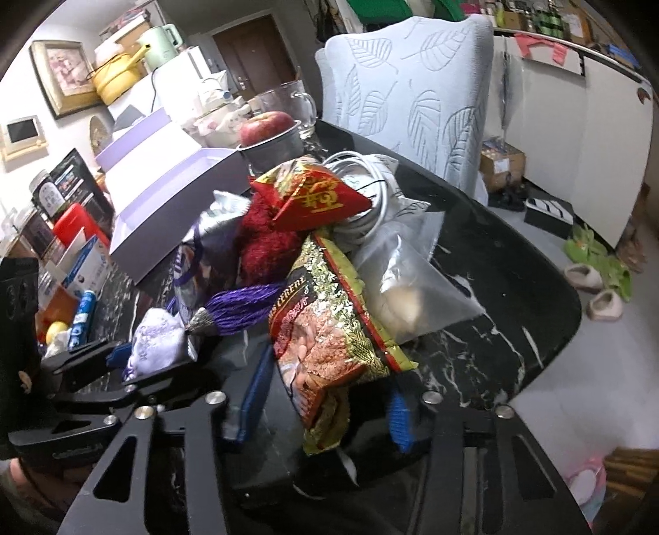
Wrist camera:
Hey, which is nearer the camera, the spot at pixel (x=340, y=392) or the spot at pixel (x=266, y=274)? The spot at pixel (x=340, y=392)
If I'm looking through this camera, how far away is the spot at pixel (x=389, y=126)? Around 367 millimetres
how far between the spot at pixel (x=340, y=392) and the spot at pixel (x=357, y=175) Around 124 millimetres
